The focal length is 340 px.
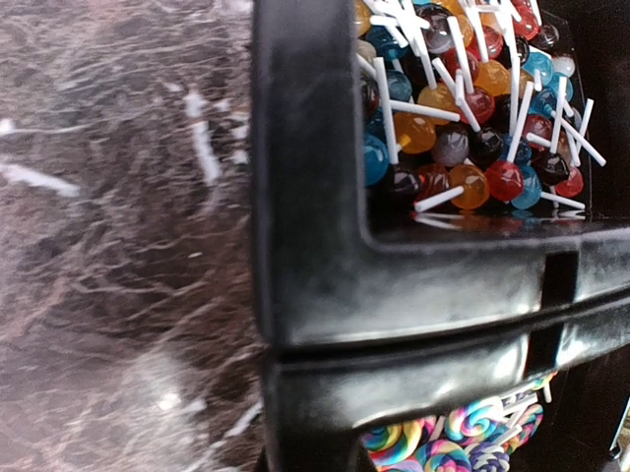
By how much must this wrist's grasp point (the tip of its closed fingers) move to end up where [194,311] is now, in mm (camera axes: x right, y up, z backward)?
(-47, 25, -36)

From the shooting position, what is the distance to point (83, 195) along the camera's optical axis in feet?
0.344

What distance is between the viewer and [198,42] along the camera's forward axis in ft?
0.390

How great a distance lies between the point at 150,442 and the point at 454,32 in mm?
208

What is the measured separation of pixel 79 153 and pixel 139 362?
0.084m

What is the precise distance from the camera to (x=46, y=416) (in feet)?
0.322

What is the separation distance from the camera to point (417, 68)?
4.13 inches

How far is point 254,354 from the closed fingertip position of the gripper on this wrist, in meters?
0.056

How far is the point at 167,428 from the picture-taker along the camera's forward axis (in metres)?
0.125

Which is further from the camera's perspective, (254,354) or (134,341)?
(254,354)

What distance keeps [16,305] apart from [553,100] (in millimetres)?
231

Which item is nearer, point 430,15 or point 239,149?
point 430,15

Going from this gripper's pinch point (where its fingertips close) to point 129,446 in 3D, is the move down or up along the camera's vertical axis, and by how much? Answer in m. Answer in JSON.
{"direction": "down", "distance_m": 0.039}

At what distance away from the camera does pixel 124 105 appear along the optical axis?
0.109 metres

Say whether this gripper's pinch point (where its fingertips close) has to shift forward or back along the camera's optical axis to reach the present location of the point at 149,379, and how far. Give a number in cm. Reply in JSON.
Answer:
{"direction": "forward", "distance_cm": 2.8}

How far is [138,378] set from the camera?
0.118m

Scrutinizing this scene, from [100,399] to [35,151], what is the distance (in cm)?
10.1

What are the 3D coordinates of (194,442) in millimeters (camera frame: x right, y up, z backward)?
(-52, -94, -130)

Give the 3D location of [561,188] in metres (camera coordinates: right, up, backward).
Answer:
(0.105, 0.020, -0.111)

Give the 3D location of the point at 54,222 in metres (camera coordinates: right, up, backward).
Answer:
(-0.092, 0.005, -0.100)

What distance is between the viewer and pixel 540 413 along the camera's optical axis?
123mm

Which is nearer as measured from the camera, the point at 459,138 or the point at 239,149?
the point at 459,138

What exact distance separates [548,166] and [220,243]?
13.5 centimetres

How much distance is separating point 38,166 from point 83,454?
0.123m

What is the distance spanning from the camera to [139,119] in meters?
0.112
